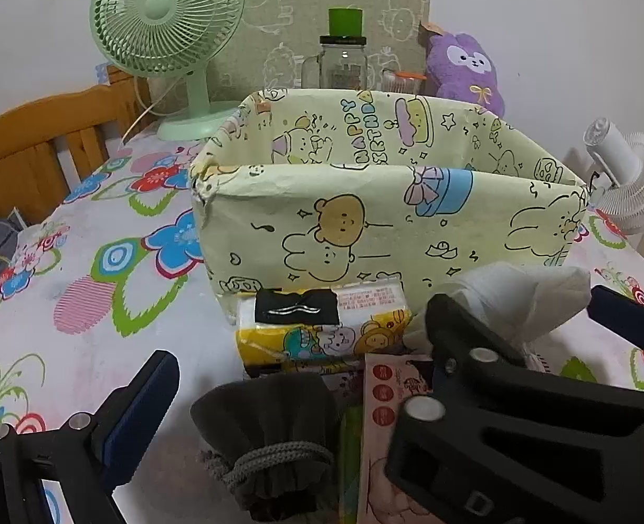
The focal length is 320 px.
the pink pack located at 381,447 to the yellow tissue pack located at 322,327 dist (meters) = 0.05
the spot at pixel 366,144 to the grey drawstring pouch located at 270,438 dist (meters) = 0.22
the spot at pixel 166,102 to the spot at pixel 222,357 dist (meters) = 0.59
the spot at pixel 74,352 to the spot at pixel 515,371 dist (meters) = 0.23
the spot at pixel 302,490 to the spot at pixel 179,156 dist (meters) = 0.41
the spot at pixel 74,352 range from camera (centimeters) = 16
